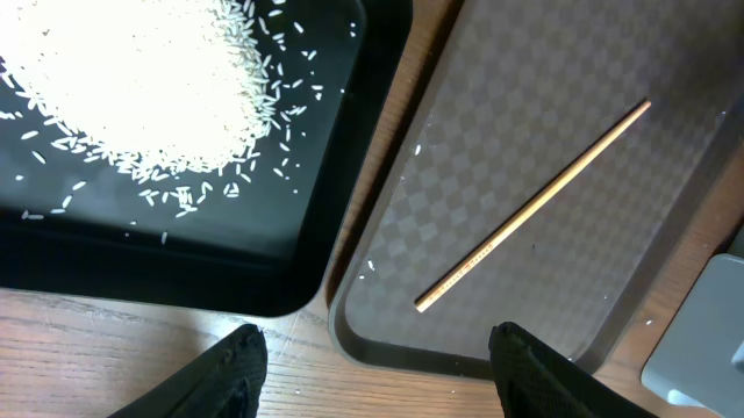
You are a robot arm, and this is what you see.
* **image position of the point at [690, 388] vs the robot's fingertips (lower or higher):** lower
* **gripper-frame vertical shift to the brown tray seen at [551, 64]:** 4.9 cm up
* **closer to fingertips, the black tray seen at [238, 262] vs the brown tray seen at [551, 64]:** the black tray
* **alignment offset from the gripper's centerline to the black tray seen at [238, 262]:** 8.3 cm left, 5.9 cm down
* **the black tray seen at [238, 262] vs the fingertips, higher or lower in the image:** higher
